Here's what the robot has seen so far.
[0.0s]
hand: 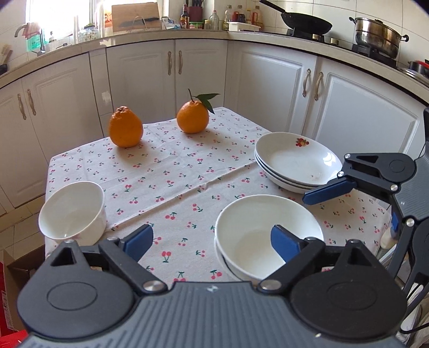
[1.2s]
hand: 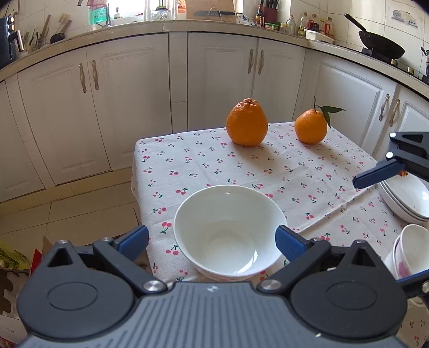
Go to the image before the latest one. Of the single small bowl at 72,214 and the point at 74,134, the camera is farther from the point at 74,134.
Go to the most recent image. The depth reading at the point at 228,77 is 0.949 m.
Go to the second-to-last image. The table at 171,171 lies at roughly 0.373 m from the camera.
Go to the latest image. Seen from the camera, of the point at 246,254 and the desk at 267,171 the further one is the desk at 267,171.
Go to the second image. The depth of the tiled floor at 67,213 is 0.900 m.
